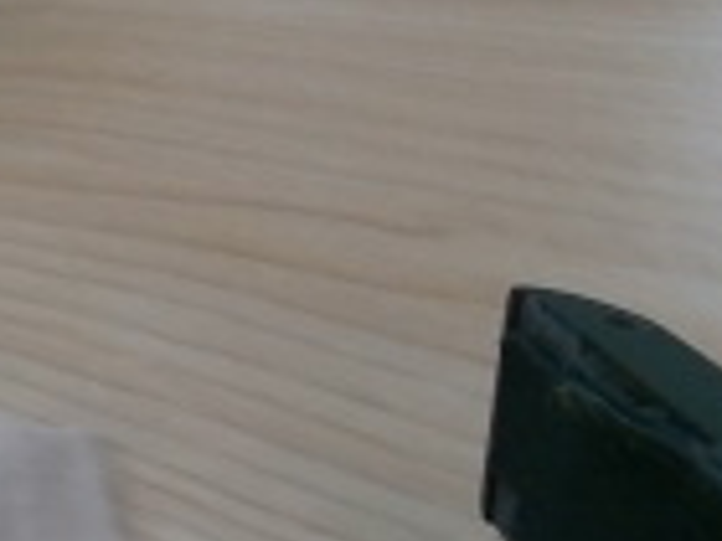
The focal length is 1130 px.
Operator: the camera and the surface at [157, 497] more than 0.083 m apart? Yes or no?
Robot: Yes
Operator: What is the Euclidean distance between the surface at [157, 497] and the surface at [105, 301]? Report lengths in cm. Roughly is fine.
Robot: Approximately 5 cm
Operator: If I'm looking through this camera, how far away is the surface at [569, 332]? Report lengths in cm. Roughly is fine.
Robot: Approximately 10 cm
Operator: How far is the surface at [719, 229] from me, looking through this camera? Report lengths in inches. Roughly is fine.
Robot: Approximately 9 in
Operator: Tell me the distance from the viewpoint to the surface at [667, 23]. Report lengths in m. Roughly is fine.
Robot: Approximately 0.27 m
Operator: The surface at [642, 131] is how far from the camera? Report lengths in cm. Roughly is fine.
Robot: Approximately 24 cm
